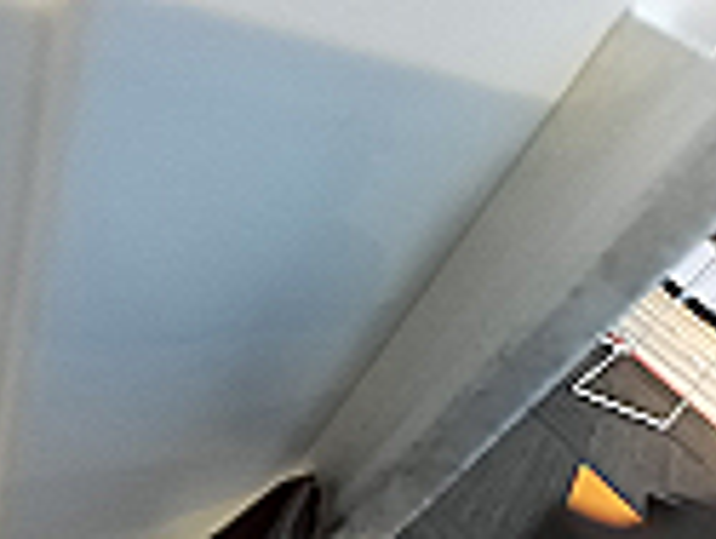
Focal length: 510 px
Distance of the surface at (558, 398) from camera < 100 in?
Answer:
Yes
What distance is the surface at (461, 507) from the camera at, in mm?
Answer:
1393 mm
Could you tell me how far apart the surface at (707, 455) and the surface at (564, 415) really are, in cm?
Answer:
79 cm
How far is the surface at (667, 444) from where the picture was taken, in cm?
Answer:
207 cm
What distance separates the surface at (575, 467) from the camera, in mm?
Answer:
1717 mm
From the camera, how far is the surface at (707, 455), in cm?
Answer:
213 cm
